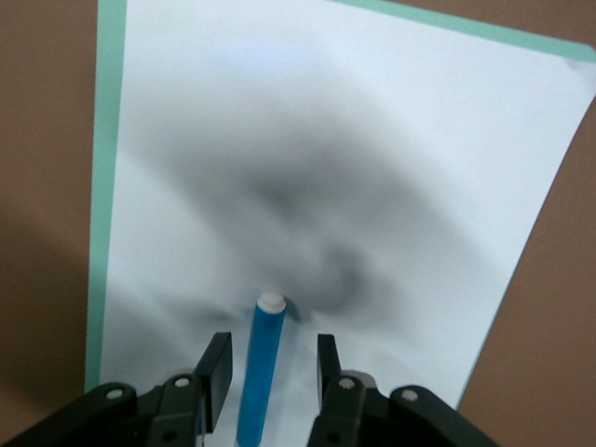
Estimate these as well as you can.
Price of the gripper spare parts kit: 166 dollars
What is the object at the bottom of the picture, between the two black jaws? A blue marker with a white end
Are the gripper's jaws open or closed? The jaws are open, with a gap between them.
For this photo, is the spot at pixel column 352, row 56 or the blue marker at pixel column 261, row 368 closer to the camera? the spot at pixel column 352, row 56
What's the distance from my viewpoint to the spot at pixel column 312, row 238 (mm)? 186mm
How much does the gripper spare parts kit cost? 166 dollars
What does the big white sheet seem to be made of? It seems to be made of paper.
